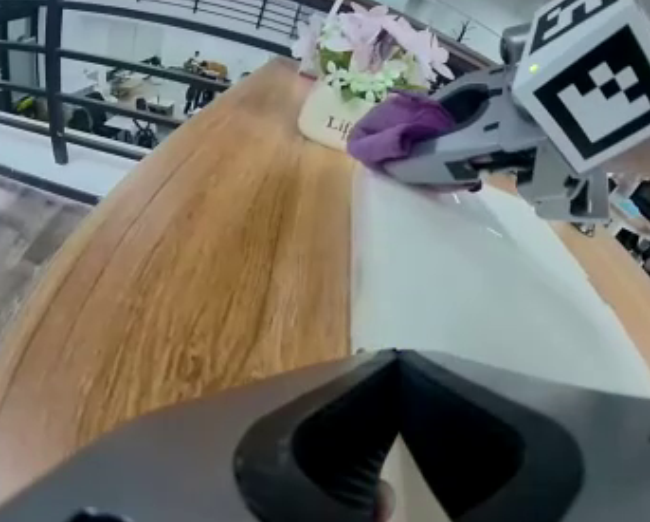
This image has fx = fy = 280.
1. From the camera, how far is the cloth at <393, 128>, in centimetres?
18.1 centimeters
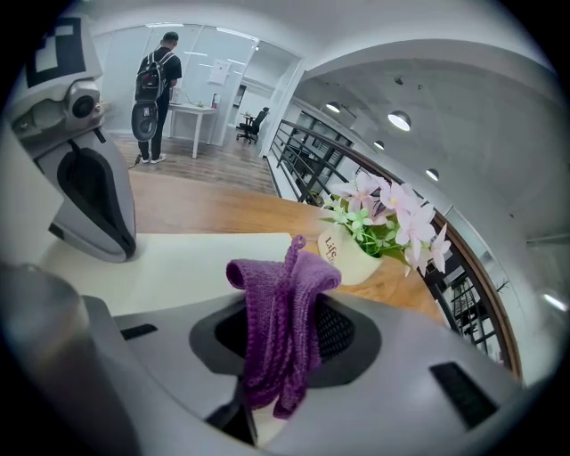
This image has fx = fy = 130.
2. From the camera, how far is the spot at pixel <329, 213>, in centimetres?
42.0 centimeters
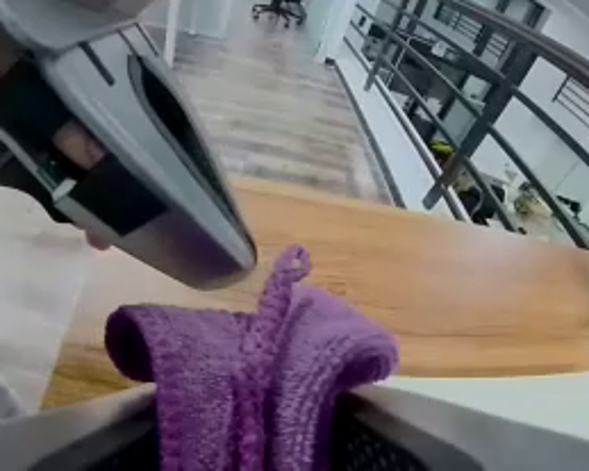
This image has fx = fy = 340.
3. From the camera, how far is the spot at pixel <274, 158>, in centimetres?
179.4 centimeters
